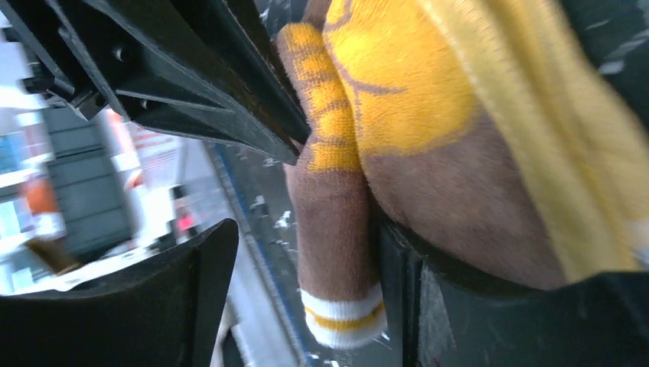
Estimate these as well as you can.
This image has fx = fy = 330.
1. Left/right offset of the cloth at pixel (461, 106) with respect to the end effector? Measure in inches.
1.8 inches right
